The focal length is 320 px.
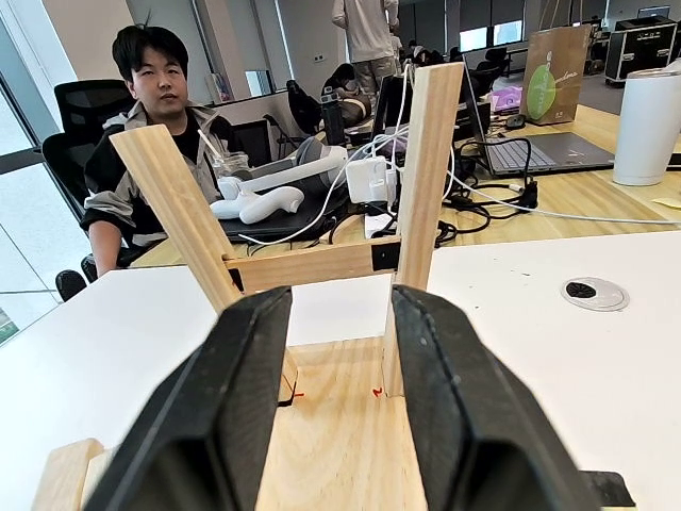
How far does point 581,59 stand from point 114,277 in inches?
53.52

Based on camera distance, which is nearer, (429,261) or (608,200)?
(429,261)

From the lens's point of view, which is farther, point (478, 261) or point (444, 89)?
point (478, 261)

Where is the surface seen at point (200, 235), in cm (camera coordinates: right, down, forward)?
(-9.2, -2.6, 21.2)

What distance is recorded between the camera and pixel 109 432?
11.52 inches

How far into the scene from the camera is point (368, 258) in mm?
217

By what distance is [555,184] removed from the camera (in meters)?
0.614

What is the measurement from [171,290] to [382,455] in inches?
16.70

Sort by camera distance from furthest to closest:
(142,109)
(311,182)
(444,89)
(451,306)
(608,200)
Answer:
(142,109) → (311,182) → (608,200) → (444,89) → (451,306)

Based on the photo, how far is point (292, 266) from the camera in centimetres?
22.3

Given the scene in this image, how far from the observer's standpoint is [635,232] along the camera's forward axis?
16.84 inches

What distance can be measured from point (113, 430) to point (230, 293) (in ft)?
0.639

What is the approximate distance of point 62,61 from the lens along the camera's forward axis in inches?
46.38

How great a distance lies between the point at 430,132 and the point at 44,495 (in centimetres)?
35.4

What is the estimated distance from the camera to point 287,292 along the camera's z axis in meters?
0.094

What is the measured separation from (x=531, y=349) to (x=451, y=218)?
0.327 metres

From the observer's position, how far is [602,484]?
0.185 meters

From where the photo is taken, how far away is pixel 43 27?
1124 mm

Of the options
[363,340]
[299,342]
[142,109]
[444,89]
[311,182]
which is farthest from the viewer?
[142,109]

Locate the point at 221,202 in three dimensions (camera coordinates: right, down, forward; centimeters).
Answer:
(-24.9, -15.1, 67.9)

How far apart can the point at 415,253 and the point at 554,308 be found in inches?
8.48

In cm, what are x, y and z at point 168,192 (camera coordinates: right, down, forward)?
(-10.6, -5.1, 19.9)

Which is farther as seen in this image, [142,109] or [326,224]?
[142,109]
